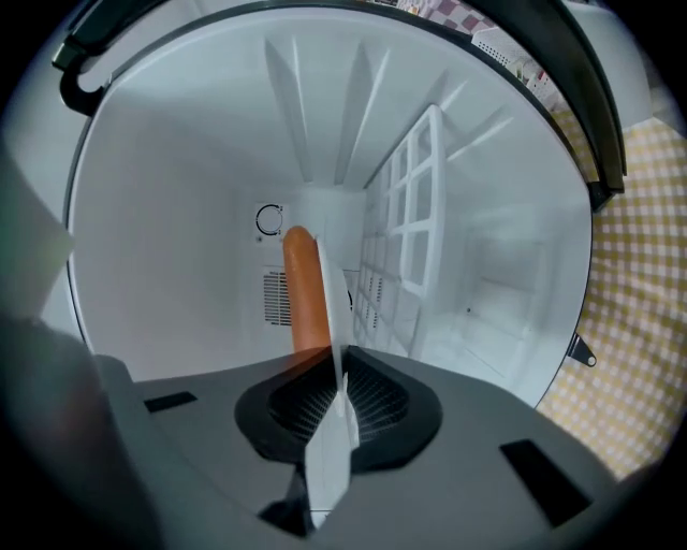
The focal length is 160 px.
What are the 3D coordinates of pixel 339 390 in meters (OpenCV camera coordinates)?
(-0.003, 0.084, 0.098)

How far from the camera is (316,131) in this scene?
95mm

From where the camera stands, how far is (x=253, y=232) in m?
0.19

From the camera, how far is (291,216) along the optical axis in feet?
0.65

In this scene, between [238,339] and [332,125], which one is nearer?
[332,125]

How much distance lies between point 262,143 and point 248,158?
3.3cm

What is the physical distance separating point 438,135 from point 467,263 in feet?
0.77

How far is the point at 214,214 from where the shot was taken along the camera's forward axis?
133 mm

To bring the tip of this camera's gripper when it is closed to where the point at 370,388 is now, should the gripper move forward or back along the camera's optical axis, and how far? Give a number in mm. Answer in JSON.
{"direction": "back", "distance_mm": 29}

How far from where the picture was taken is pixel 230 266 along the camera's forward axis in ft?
0.58

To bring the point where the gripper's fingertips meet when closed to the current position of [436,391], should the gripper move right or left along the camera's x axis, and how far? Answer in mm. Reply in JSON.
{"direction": "right", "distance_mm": 46}

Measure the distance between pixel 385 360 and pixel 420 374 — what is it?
22 millimetres

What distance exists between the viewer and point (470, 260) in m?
0.23

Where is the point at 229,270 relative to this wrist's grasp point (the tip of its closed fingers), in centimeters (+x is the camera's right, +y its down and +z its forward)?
(-13.3, -5.4, 6.7)

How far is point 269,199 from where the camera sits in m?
0.19

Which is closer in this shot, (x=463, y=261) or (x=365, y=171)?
(x=365, y=171)

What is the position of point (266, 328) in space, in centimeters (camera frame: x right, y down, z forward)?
(-11.4, 8.4, 21.7)

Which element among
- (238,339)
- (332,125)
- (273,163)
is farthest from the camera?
(238,339)

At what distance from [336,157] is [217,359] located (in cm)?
24.3

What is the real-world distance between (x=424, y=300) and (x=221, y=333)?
0.21 metres

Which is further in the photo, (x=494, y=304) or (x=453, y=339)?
(x=453, y=339)

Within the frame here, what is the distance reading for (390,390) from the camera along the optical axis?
0.07 meters

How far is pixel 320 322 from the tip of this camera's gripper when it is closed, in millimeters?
20

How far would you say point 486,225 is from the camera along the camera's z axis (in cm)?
20.1

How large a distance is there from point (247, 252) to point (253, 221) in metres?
0.04

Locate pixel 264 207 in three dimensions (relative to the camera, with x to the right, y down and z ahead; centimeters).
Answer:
(-10.4, -8.2, 19.1)

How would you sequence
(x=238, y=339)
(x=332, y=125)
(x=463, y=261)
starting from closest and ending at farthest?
(x=332, y=125) → (x=238, y=339) → (x=463, y=261)
